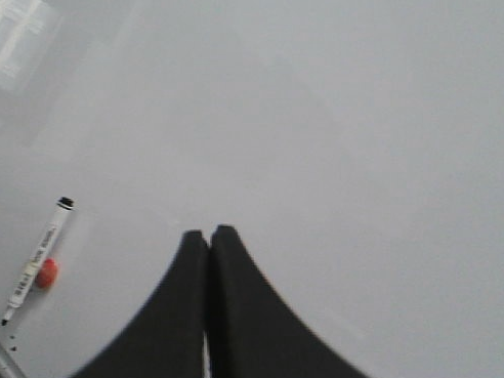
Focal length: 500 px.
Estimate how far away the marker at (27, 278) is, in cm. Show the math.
True size ≈ 14.1 cm
Opposite edges: (4, 325), (68, 199)
Size in the image = √((68 − 4)² + (325 − 199)²) = 141 px
Distance = focal length × true size / size in the image = 500 × 14.1 / 141 = 50.0 cm
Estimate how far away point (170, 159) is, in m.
0.481
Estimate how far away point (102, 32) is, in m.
0.606
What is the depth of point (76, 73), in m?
0.609
